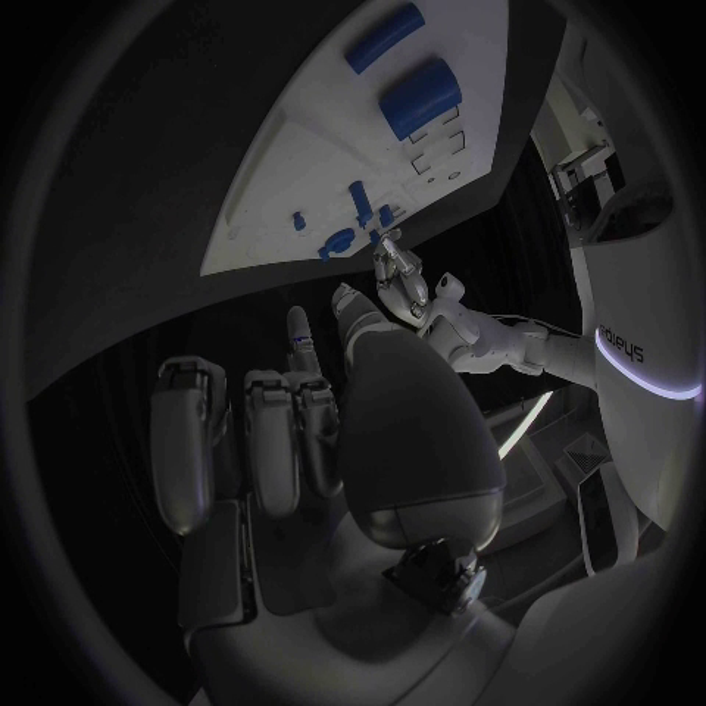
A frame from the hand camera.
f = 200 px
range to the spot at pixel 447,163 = 197 millimetres
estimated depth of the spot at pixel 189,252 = 176 millimetres
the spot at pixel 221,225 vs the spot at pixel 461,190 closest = the spot at pixel 221,225
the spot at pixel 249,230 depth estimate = 186 millimetres
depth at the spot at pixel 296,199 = 175 millimetres
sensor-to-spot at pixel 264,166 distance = 115 millimetres
